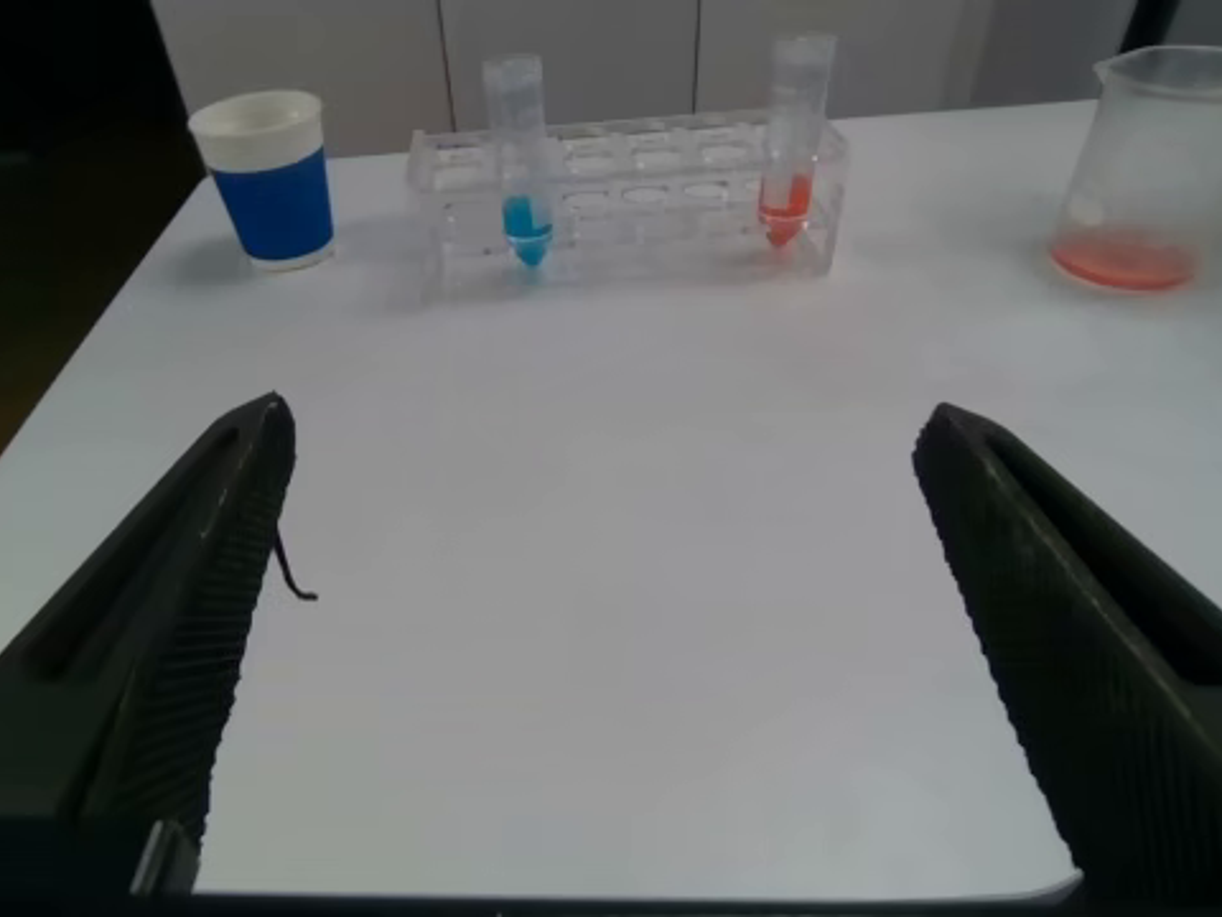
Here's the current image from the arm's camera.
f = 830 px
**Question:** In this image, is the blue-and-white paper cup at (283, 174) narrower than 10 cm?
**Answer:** Yep

